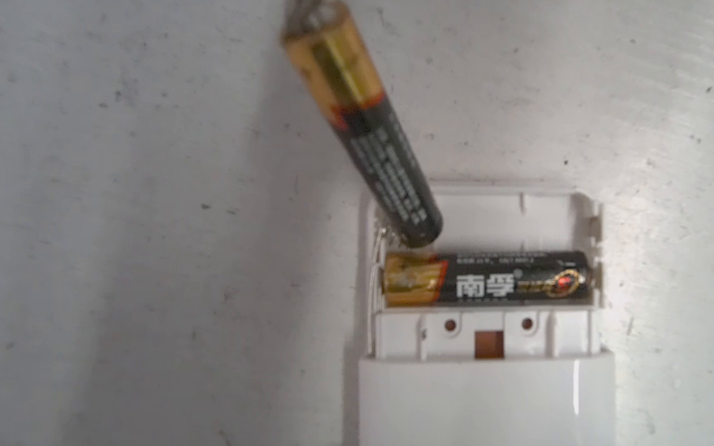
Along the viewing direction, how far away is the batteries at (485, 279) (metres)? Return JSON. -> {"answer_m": 0.081}
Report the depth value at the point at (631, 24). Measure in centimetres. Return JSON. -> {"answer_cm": 8.9}
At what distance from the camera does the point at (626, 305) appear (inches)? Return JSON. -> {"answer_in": 3.4}
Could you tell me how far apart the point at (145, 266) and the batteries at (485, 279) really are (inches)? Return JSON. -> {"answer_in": 3.1}
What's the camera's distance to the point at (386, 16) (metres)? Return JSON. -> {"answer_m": 0.103}
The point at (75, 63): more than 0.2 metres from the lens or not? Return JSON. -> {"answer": false}
